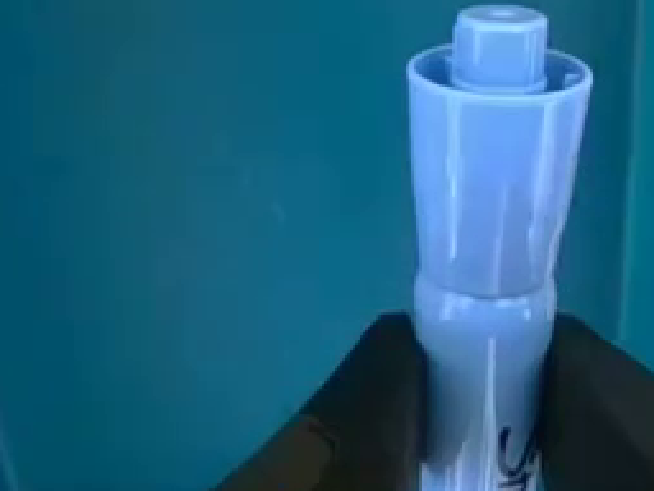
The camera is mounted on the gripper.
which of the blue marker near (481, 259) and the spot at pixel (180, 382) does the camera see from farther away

The spot at pixel (180, 382) is farther.

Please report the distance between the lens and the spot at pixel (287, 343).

Its depth is about 219 millimeters.

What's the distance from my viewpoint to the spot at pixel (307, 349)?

Approximately 220 millimeters.

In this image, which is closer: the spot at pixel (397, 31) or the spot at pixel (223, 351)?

The spot at pixel (397, 31) is in front.

